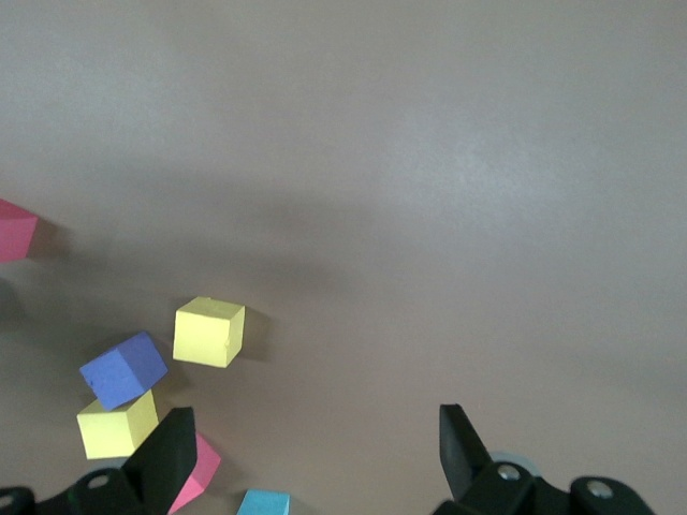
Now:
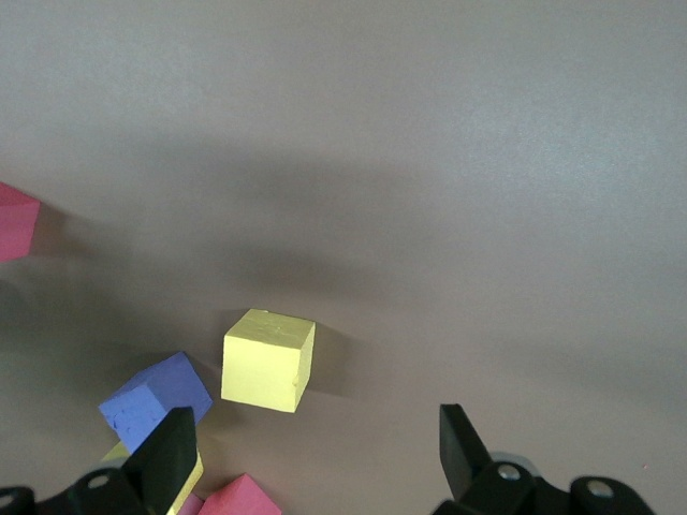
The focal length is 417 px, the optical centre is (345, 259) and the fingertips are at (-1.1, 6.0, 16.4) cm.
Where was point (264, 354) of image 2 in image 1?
[204, 325]
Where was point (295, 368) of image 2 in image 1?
[226, 334]
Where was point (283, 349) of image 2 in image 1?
[218, 320]
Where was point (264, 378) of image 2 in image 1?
[204, 342]
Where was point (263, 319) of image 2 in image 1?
[206, 302]
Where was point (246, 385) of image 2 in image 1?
[191, 348]
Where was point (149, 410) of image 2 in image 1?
[119, 370]
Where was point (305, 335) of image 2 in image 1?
[235, 312]
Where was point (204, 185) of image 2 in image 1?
[169, 205]
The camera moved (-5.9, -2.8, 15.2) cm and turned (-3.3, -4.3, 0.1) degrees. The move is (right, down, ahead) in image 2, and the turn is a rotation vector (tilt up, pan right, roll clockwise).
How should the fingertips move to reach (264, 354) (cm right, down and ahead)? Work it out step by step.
Match in image 1: (204, 325)
Lens distortion: small
Without the rotation = (204, 325) rotated by (3.3, 4.3, -0.1) degrees = (239, 300)
Shift in y = 300 − 354 = -54 px
Pixels from centre = 300 − 259 = 41 px
Depth = (focal length × move down − pixels from centre × move ahead) / shift = (417 × (-2.8) − 41 × 15.2) / (-54) = (-1167.6 − 623.2) / (-54) = -1790.8 / (-54) = 33.2 cm
Right of the camera = (x − centre x) × depth / focal length = (264 − 345) × 33.2 / 417 = -6.4 cm
Down from the camera = (y − centre y) × depth / focal length = (354 − 259) × 33.2 / 417 = 7.6 cm
Offset = (right, down, depth) − fingertips = (-6.4, 7.6, 33.2) − (-1.1, 6.0, 16.4) = (-5.3, 1.6, 16.8) cm
Between the fingers? no
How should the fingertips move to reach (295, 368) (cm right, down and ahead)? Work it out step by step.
Match in image 1: (226, 334)
Lens distortion: small
Without the rotation = (226, 334) rotated by (3.3, 4.3, -0.1) degrees = (260, 308)
Shift in y = 308 − 368 = -60 px
Pixels from centre = 308 − 259 = 49 px
Depth = (focal length × move down − pixels from centre × move ahead) / shift = (417 × (-2.8) − 49 × 15.2) / (-60) = (-1167.6 − 744.8) / (-60) = -1912.4 / (-60) = 31.9 cm
Right of the camera = (x − centre x) × depth / focal length = (295 − 345) × 31.9 / 417 = -3.8 cm
Down from the camera = (y − centre y) × depth / focal length = (368 − 259) × 31.9 / 417 = 8.3 cm
Offset = (right, down, depth) − fingertips = (-3.8, 8.3, 31.9) − (-1.1, 6.0, 16.4) = (-2.7, 2.3, 15.5) cm
Between the fingers? no
